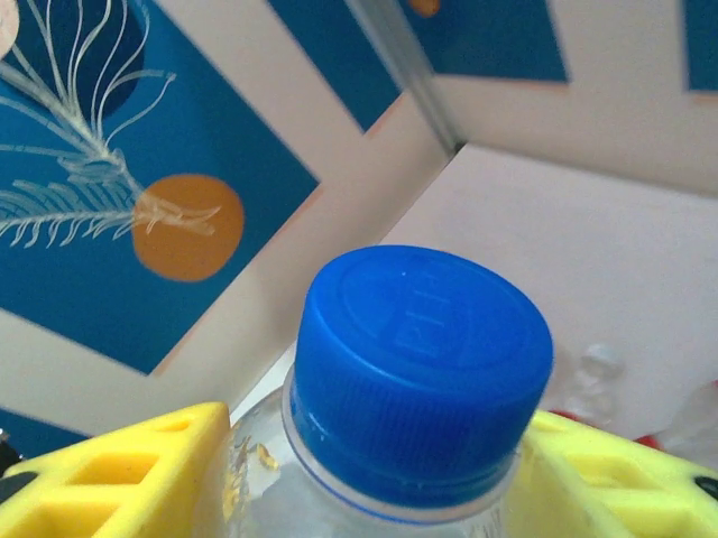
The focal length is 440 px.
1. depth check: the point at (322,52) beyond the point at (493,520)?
yes
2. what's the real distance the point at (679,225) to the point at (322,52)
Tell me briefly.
Around 512 mm, point to point.
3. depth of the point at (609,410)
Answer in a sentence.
I'd say 426 mm.
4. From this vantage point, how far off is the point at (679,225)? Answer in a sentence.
I'd say 488 mm.
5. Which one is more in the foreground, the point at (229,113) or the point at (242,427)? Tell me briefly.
The point at (242,427), it seems.
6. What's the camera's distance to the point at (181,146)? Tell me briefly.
586 mm.
